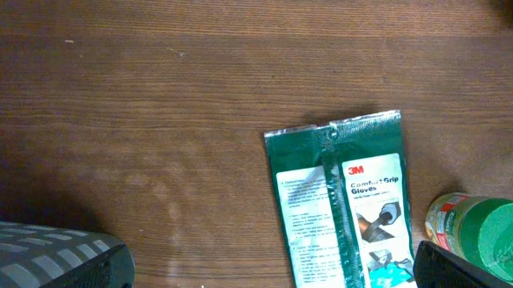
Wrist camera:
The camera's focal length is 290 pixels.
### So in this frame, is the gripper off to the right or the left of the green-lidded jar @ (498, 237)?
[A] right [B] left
B

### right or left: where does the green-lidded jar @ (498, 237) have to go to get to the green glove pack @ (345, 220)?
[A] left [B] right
A

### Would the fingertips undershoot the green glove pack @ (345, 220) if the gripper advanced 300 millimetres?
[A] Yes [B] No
B

